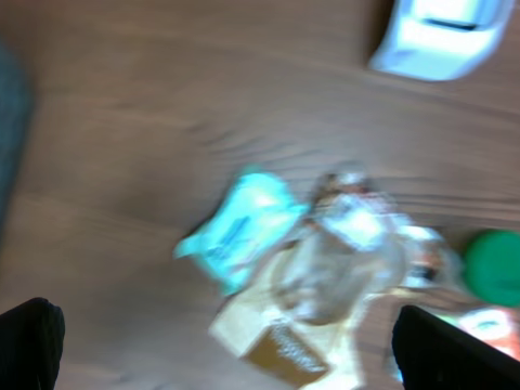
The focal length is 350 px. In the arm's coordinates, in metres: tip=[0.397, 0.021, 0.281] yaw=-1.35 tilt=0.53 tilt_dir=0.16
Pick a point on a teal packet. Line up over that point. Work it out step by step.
Teal packet: pixel (254, 220)
Going straight down, the gripper lands at: (214, 248)
Error right in the image ≈ 0.039 m
Error up in the image ≈ 0.029 m
Image right, in the arm's axes = (cos(yaw), sin(yaw)) = (cos(-1.35), sin(-1.35)) = (0.219, -0.976)
Image up, in the arm's axes = (-sin(yaw), cos(yaw)) = (0.976, 0.219)
Move = error right × image right + error up × image up = 0.039 × (0.219, -0.976) + 0.029 × (0.976, 0.219) = (0.037, -0.032) m
Target = tip + move = (0.397, 0.021) + (0.037, -0.032) = (0.434, -0.011) m
Distance to move = √(0.037² + (-0.032)²) = 0.049 m
Lined up before moving (within 0.02 m)? 0.049 ≥ 0.02, so no
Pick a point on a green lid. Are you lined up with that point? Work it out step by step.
Green lid: pixel (504, 263)
Going straight down, the gripper lands at: (214, 248)
Error right in the image ≈ 0.249 m
Error up in the image ≈ -0.006 m
Image right, in the arm's axes = (cos(yaw), sin(yaw)) = (cos(-1.35), sin(-1.35)) = (0.219, -0.976)
Image up, in the arm's axes = (-sin(yaw), cos(yaw)) = (0.976, 0.219)
Move = error right × image right + error up × image up = 0.249 × (0.219, -0.976) + (-0.006) × (0.976, 0.219) = (0.049, -0.244) m
Target = tip + move = (0.397, 0.021) + (0.049, -0.244) = (0.446, -0.223) m
Distance to move = √(0.049² + (-0.244)²) = 0.249 m
Lined up (within 0.02 m)? 0.249 ≥ 0.02, so no
